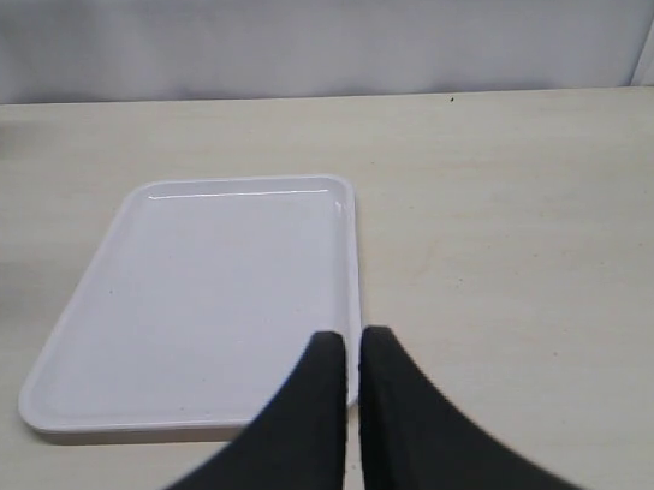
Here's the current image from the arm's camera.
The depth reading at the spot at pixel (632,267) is 43.9 cm.
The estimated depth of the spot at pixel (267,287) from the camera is 42.9 cm.
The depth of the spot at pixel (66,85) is 73.7 cm.
